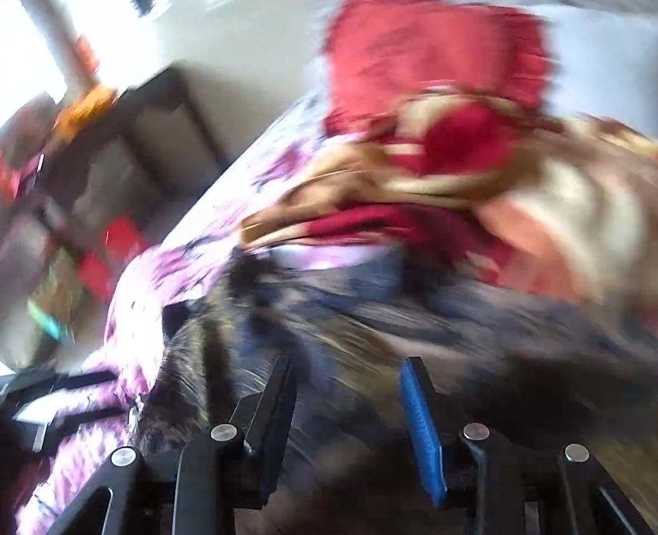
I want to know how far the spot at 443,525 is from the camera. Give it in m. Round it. 0.12 m
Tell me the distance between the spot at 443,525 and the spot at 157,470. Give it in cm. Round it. 13 cm
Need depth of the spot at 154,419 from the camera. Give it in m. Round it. 0.22 m
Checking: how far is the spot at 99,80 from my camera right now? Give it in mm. 1618 mm
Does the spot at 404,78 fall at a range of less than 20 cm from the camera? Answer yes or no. no
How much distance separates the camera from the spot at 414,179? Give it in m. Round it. 0.22 m
